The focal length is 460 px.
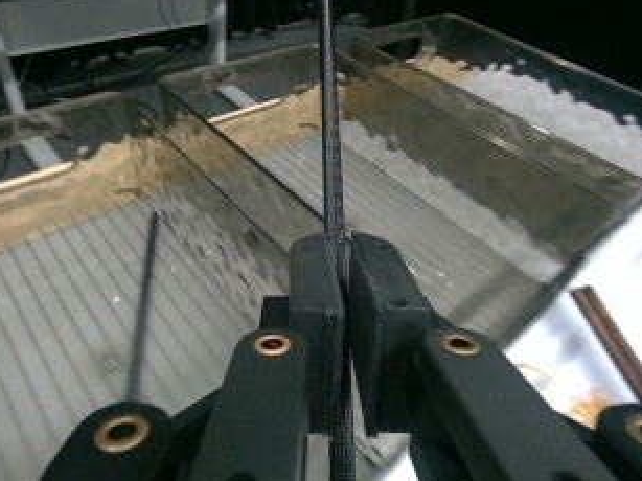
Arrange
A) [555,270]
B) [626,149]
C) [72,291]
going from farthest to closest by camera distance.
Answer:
[626,149] → [555,270] → [72,291]

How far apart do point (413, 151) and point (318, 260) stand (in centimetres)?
28.1

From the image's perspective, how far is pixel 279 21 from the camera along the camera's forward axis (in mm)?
2322

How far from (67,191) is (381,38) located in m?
0.318

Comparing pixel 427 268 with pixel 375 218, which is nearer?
pixel 427 268

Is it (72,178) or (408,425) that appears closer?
(408,425)

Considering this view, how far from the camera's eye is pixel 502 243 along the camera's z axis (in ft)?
1.082

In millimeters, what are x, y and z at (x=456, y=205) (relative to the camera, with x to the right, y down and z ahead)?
(102, -26, 347)

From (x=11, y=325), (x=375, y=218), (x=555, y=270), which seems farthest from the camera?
(x=375, y=218)

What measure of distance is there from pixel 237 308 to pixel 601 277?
262mm

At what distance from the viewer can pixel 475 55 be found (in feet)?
1.599

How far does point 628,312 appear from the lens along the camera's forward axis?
0.315m

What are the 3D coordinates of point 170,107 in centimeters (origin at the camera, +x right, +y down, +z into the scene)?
(-10.0, -8.8, 29.5)

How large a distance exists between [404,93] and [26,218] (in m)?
0.273

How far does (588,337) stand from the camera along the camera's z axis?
293 millimetres

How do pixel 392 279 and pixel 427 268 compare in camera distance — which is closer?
pixel 392 279

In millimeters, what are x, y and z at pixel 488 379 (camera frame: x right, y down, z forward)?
(23, 19, 64)

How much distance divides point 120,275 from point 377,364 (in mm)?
229

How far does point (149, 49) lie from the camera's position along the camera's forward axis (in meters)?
1.853

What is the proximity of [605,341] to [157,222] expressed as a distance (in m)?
0.283

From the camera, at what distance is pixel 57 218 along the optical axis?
287 mm

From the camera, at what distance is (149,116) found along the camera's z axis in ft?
0.884

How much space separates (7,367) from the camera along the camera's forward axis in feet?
0.714
